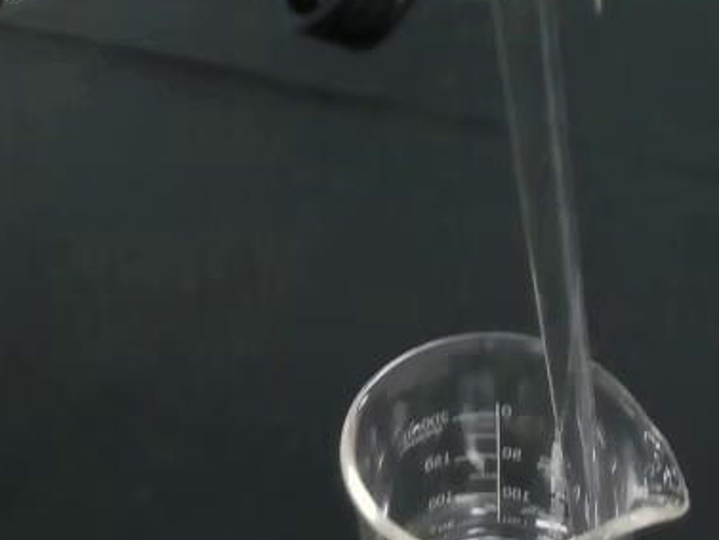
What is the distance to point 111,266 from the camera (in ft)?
1.51

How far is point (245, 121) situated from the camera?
20.66 inches

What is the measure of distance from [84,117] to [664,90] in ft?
0.85

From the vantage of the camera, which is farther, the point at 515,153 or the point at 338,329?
the point at 515,153

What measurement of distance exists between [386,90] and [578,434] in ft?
0.92

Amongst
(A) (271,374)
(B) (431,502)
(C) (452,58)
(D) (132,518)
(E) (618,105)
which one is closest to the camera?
(B) (431,502)

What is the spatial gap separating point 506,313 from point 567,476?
0.430ft

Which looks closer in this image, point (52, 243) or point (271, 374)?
point (271, 374)

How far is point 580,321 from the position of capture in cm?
40.6

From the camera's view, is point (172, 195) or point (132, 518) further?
point (172, 195)

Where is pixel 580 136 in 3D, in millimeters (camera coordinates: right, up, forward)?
(91, 55, 494)

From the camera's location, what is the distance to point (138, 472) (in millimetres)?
381

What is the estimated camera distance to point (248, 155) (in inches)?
19.90

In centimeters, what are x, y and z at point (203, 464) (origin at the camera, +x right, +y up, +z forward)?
(-5.2, -6.5, 38.1)

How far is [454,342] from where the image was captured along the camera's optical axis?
0.28 metres

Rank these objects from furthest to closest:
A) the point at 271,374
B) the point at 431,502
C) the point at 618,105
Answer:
1. the point at 618,105
2. the point at 271,374
3. the point at 431,502

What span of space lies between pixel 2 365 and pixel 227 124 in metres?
0.16

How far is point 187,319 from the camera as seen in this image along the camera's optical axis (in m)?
0.43

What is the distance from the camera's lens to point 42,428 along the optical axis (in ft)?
1.31

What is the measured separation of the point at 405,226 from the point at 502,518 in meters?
0.17

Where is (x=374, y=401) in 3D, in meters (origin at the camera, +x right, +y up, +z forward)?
(0.004, -0.030, 0.268)

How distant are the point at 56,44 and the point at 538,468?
15.29 inches

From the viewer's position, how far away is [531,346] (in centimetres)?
27.5
